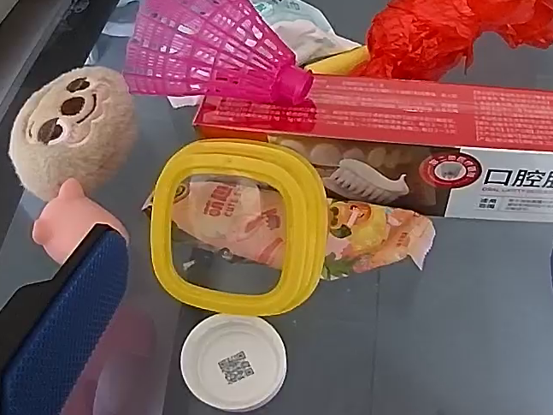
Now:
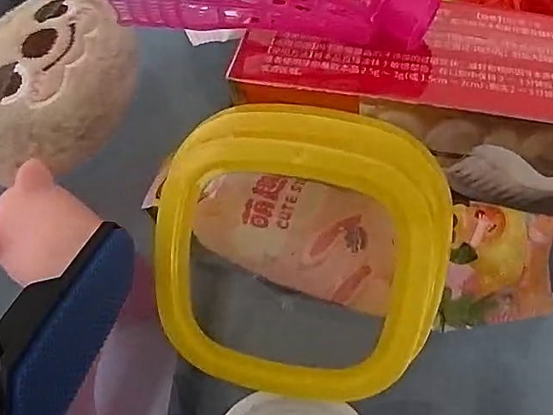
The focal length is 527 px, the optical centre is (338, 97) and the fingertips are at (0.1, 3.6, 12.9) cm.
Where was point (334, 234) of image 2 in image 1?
[259, 219]
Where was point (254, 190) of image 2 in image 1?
[211, 195]
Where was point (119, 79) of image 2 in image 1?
[126, 129]
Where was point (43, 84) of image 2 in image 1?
[77, 132]
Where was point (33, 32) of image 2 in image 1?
[68, 99]
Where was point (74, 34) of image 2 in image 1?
[96, 101]
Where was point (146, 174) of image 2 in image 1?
[144, 190]
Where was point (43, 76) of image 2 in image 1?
[77, 127]
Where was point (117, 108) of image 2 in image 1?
[124, 148]
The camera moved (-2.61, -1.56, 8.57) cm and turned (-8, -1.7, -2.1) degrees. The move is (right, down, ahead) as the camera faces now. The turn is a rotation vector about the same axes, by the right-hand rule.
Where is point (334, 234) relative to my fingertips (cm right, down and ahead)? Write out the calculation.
Match in image 1: (259, 219)
Lens distortion: small
With the camera's turn undone = (259, 219) rotated by (8, 1.7, 2.1) degrees = (274, 141)
Shift in y = 141 - 234 = -93 px
Pixels from centre = 141 - 97 = 44 px
Depth = (focal length × move down - pixels from centre × move ahead) / shift = (527 × (-1.56) - 44 × 8.57) / (-93) = (-822.12 - 377.08) / (-93) = -1199.2 / (-93) = 12.9 cm
Right of the camera = (x - centre x) × depth / focal length = (334 - 338) × 12.9 / 527 = -0.1 cm
Down from the camera = (y - centre y) × depth / focal length = (234 - 97) × 12.9 / 527 = 3.4 cm
Offset = (right, down, depth) - fingertips = (-0.1, 3.4, 12.9) - (0.1, 3.6, 12.9) = (-0.2, -0.2, 0.0) cm
Between the fingers? yes
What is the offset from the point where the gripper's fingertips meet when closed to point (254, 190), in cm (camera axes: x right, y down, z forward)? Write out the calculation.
Match in image 1: (211, 195)
Lens distortion: small
With the camera's turn undone = (211, 195) rotated by (8, 1.7, 2.1) degrees = (227, 116)
Shift in y = 116 - 190 = -74 px
Pixels from centre = 116 - 97 = 19 px
Depth = (focal length × move down - pixels from centre × move ahead) / shift = (527 × (-1.56) - 19 × 8.57) / (-74) = (-822.12 - 162.83) / (-74) = -984.95 / (-74) = 13.3 cm
Right of the camera = (x - centre x) × depth / focal length = (254 - 338) × 13.3 / 527 = -2.1 cm
Down from the camera = (y - centre y) × depth / focal length = (190 - 97) × 13.3 / 527 = 2.3 cm
Offset = (right, down, depth) - fingertips = (-2.1, 2.3, 13.3) - (0.1, 3.6, 12.9) = (-2.2, -1.3, 0.4) cm
Between the fingers? maybe
